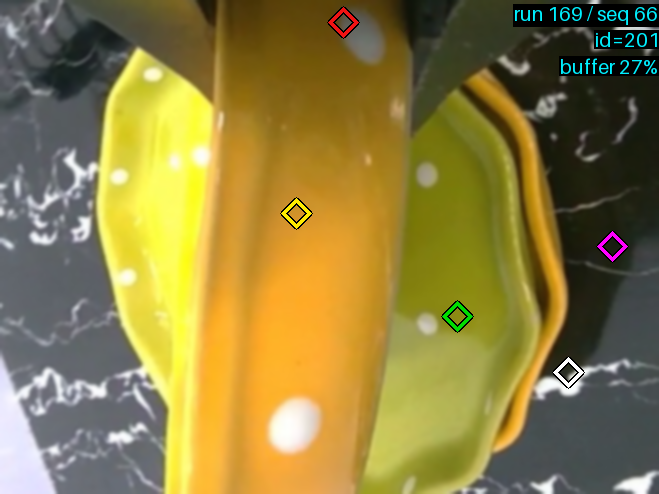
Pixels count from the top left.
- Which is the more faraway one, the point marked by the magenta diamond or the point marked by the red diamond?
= point marked by the magenta diamond
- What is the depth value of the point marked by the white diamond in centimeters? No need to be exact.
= 24
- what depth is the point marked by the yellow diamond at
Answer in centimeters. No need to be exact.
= 9
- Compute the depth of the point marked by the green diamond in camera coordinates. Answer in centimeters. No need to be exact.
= 23
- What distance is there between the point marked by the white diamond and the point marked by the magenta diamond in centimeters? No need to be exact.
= 5
